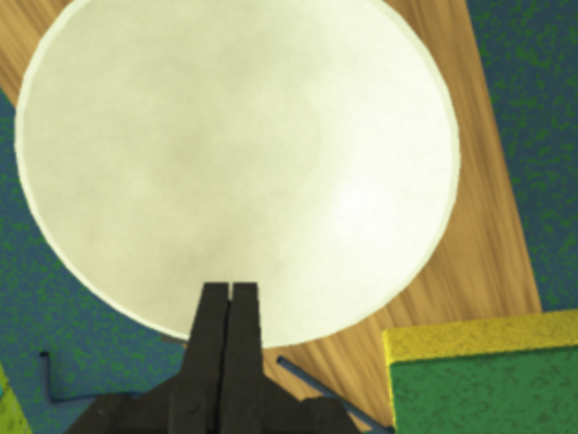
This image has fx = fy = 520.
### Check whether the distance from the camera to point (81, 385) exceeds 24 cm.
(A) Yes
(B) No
(A)

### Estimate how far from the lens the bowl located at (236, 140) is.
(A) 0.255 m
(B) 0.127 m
(A)

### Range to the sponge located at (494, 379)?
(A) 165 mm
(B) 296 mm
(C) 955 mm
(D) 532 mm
(B)

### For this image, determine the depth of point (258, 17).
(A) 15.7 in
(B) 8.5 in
(B)

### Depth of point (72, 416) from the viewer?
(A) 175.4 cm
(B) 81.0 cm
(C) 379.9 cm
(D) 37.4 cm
(D)

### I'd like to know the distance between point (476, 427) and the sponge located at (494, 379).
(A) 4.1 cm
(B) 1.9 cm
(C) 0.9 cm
(A)

